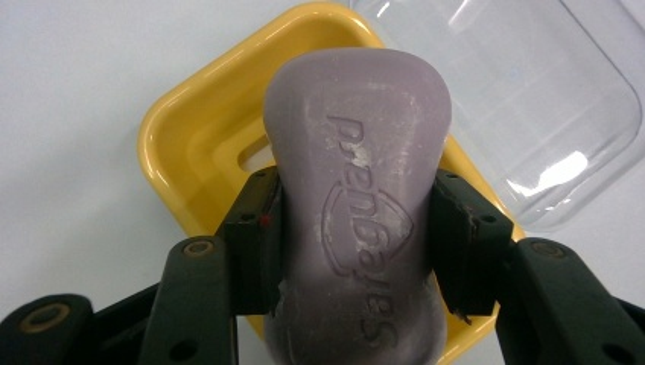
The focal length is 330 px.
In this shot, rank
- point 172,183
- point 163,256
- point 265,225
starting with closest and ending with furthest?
point 265,225 → point 172,183 → point 163,256

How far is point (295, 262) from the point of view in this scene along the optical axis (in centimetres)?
7.8

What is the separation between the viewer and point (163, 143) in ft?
0.364

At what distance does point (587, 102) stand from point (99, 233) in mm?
227

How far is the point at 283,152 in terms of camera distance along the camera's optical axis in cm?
8.1

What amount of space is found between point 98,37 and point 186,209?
10.2 cm

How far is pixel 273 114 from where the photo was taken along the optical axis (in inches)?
3.24

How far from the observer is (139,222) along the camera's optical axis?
143mm

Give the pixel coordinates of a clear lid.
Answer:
(525, 98)

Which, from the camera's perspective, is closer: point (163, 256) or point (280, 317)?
point (280, 317)

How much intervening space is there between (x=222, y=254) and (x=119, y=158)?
0.107 m

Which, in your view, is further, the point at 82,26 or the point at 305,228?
the point at 82,26

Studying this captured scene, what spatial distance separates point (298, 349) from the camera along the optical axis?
0.246 ft

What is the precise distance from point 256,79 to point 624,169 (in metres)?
0.168

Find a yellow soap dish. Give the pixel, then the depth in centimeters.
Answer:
(189,137), 12.4 centimeters

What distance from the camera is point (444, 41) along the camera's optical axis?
5.91 inches

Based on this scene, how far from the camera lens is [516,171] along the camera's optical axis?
14.8 cm

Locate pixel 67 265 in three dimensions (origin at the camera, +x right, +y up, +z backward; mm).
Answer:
(-110, -36, -141)

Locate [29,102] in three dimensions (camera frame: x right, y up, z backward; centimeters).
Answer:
(-13.0, 3.6, -14.5)
